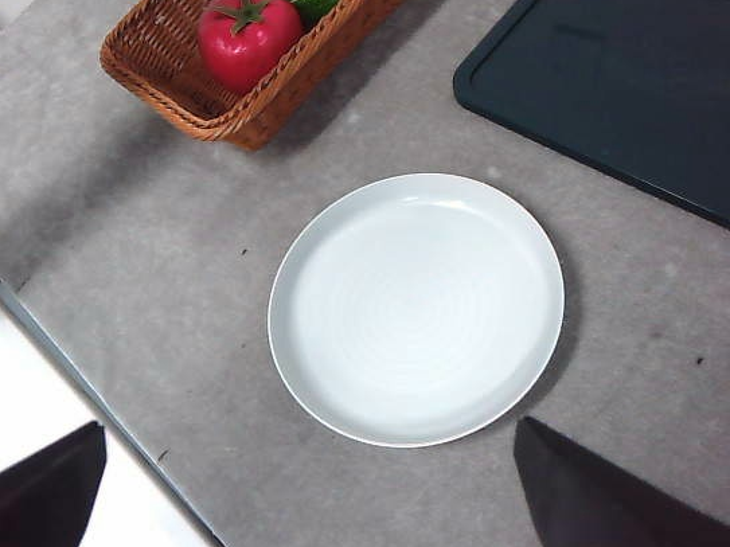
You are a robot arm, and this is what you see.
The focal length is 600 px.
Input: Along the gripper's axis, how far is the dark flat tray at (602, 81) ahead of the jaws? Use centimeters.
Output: approx. 32.9 cm
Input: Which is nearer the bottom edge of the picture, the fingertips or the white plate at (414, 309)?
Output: the fingertips
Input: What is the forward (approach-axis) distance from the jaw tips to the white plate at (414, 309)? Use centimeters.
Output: approx. 25.6 cm
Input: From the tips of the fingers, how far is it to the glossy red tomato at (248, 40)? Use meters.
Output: approx. 0.405 m
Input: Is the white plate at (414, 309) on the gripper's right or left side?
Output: right
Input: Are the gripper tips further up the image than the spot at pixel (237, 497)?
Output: yes
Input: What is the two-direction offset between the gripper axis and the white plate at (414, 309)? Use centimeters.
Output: 6.7 cm to the right; 8.0 cm down
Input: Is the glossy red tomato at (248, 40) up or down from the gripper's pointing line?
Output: up
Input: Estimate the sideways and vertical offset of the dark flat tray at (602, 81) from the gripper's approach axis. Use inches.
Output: 7.7 in to the right; 2.2 in up
